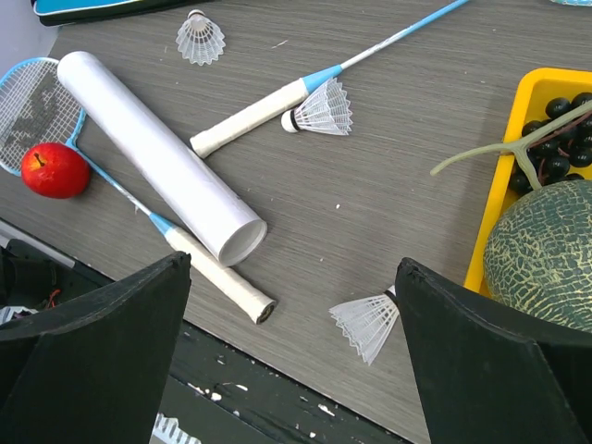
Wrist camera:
Best lateral move for the gripper to line up with the shuttlecock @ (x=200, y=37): left.
Direction to move the gripper sideways, toward the white tube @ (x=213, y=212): left.
Moving the shuttlecock over to the racket handle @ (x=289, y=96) requires a horizontal shift in the frame to the right.
Toward the shuttlecock, the white tube must move in the image in this vertical direction: up.
